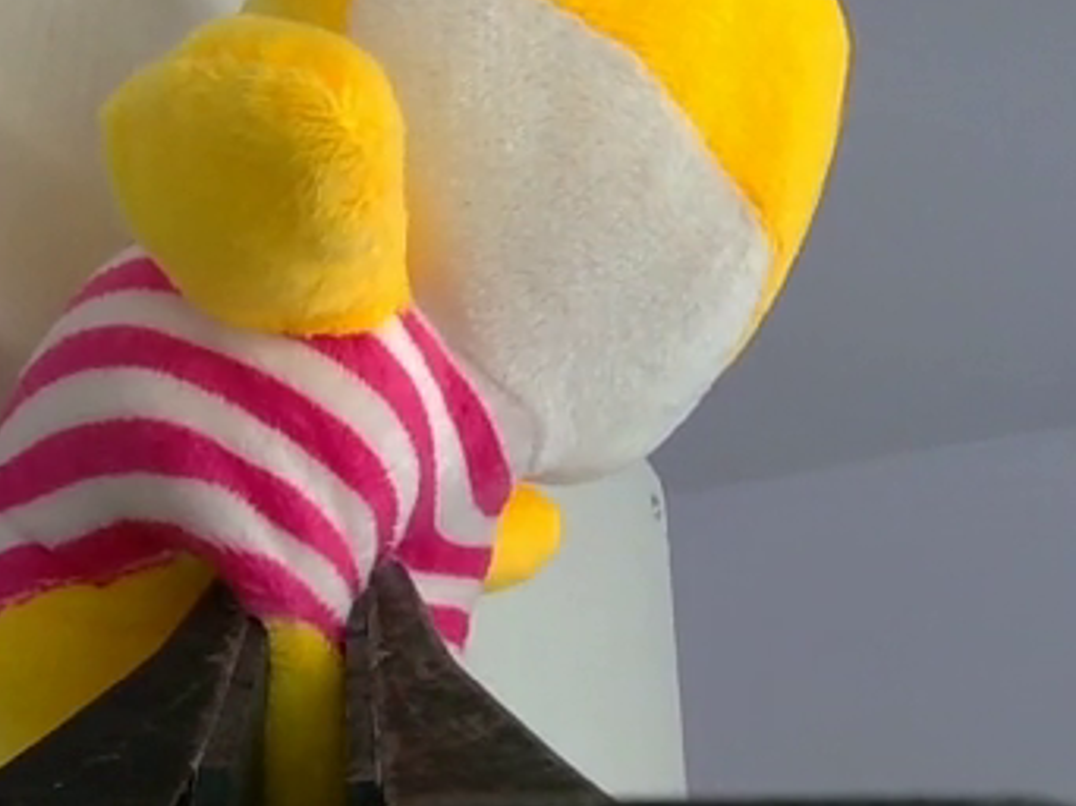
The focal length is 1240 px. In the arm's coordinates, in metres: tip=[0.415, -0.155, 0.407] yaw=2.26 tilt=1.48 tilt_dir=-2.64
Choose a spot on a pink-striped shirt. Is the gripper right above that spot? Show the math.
Pink-striped shirt: at (291, 461)
Spot straight below the gripper: (319, 579)
Gap right in the image: about -0.026 m
Gap up in the image: about 0.002 m
Image right, in the arm's axes = (cos(yaw), sin(yaw)) = (cos(2.26), sin(2.26)) = (-0.636, 0.772)
Image up, in the arm's axes = (-sin(yaw), cos(yaw)) = (-0.772, -0.636)
Move = gap right * image right + gap up * image up = -0.026 * (-0.636, 0.772) + 0.002 * (-0.772, -0.636) = (0.015, -0.021) m
Target = tip + move = (0.415, -0.155) + (0.015, -0.021) = (0.430, -0.176) m
Distance to move = sqrt(0.015^2 + (-0.021)^2) = 0.026 m
Lined up (within 0.02 m)? 0.026 >= 0.02, so no
